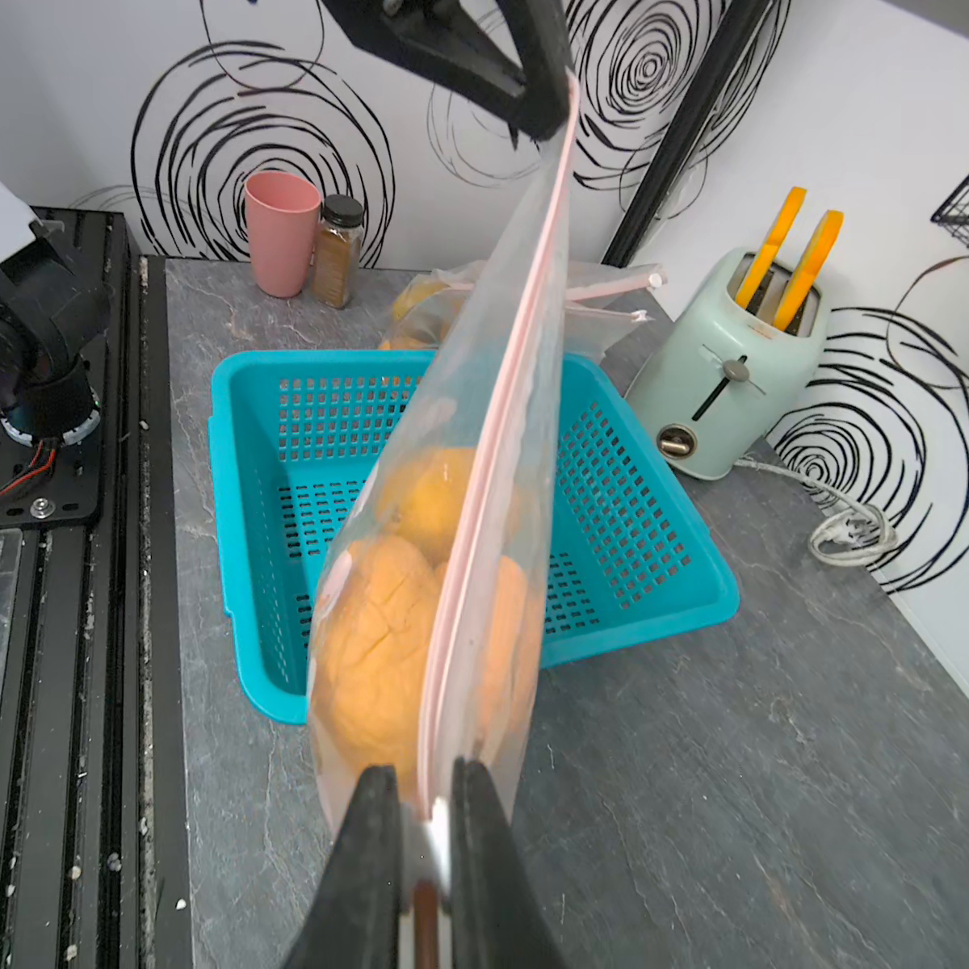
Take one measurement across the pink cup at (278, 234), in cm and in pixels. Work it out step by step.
Actual size ≈ 7.2 cm
Endpoints: (247, 234), (315, 234)
Size in pixels = 315 - 247 = 68 px
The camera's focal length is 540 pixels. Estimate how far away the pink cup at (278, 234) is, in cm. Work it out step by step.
Depth = focal length · actual size / size in pixels = 540 · 7.2 / 68 = 57.2 cm
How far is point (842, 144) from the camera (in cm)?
61.3
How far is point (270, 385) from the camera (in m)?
0.428
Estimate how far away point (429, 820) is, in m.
0.091
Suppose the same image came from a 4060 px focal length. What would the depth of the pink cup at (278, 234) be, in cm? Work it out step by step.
Depth = focal length · actual size / size in pixels = 4060 · 7.2 / 68 = 429.9 cm
